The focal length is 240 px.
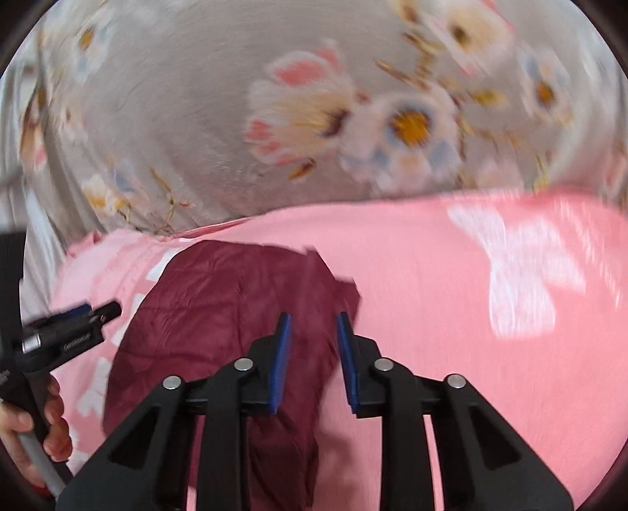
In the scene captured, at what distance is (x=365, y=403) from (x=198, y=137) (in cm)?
41.4

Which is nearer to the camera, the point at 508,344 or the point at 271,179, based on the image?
the point at 508,344

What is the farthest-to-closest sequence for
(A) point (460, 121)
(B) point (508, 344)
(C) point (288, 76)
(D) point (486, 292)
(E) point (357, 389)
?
1. (A) point (460, 121)
2. (C) point (288, 76)
3. (D) point (486, 292)
4. (B) point (508, 344)
5. (E) point (357, 389)

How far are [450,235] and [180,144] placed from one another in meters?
0.471

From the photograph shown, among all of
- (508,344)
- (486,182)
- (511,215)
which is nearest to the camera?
(508,344)

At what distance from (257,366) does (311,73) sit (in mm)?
338

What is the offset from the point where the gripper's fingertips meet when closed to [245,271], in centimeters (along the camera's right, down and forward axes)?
(-7.4, -1.9, 12.2)

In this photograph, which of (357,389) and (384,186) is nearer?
(357,389)

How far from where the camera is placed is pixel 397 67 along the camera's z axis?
0.814ft

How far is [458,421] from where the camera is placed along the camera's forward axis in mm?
46

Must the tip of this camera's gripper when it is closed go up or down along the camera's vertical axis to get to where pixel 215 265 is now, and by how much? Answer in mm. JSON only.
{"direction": "up", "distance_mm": 25}

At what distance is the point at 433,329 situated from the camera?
0.225 m

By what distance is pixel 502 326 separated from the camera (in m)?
0.199

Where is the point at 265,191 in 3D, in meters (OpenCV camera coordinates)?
(-0.089, -0.116, 0.425)

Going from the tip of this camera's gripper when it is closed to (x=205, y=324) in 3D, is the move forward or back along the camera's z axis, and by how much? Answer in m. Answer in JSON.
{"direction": "forward", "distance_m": 0.075}

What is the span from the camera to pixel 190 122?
30.9 cm

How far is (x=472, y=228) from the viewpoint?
1.095 feet

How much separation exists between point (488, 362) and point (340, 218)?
30.9 centimetres

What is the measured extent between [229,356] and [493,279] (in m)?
0.313

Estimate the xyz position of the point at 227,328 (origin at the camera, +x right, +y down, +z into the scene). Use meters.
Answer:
(-0.078, 0.066, 0.200)

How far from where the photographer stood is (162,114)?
294 mm

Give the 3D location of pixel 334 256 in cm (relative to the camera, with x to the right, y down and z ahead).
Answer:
(2.9, 0.2, 33.6)

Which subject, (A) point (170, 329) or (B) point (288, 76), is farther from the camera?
(B) point (288, 76)

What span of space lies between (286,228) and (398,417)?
0.375 m

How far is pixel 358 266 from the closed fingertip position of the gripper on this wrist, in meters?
0.194

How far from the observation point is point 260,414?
63 millimetres

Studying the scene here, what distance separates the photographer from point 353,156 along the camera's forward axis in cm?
36.8
